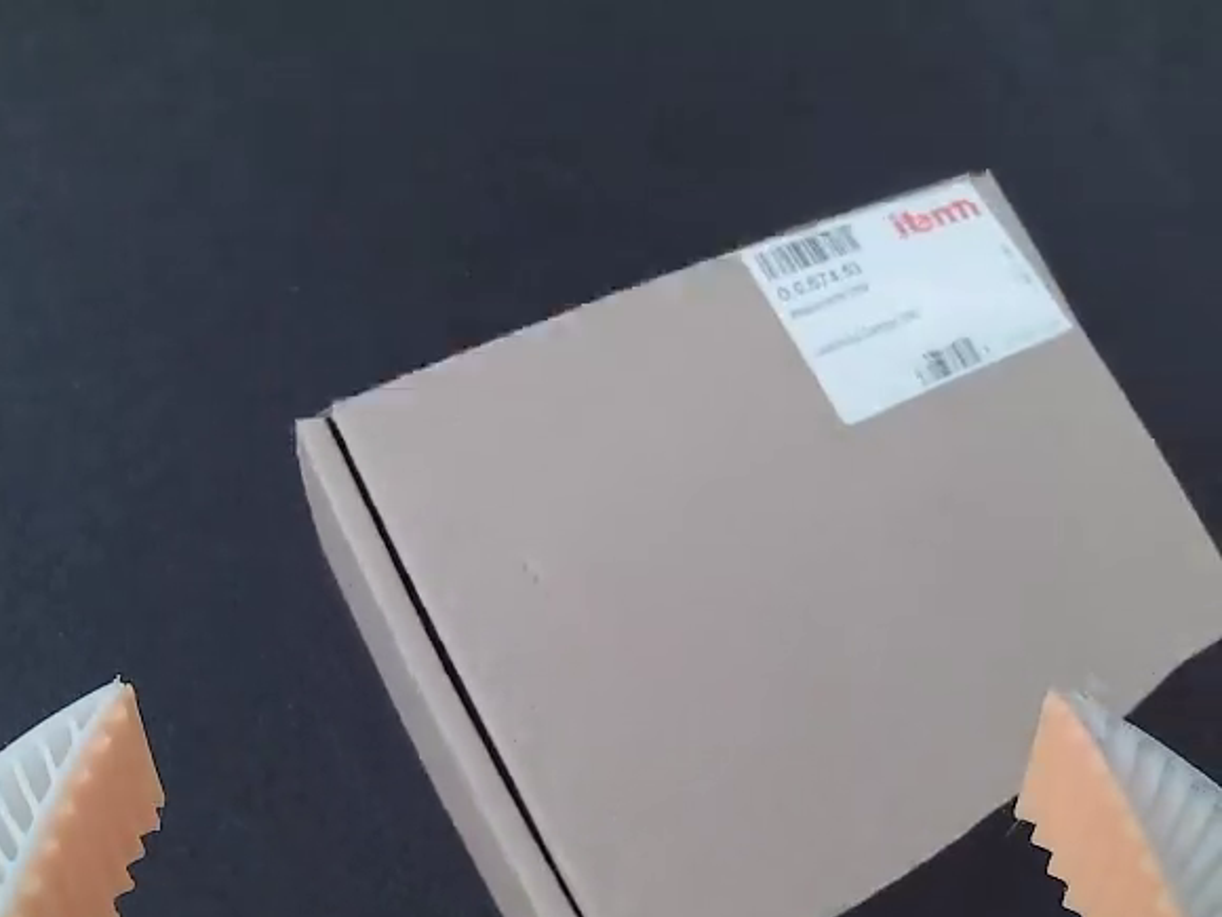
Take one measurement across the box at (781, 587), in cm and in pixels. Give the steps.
True span ≈ 12.9 cm
Endpoints: (624, 292), (927, 859)
Span in pixels = √((927 − 624)² + (859 − 292)²) = 643 px
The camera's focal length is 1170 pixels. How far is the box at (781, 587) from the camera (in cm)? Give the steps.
Distance from the camera = focal length × true span / span in pixels = 1170 × 12.9 / 643 = 23.5 cm
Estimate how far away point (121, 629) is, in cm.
28.5
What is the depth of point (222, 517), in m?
0.299
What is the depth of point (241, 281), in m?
0.319
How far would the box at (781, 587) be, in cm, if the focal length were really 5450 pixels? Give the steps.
Distance from the camera = focal length × true span / span in pixels = 5450 × 12.9 / 643 = 109.3 cm
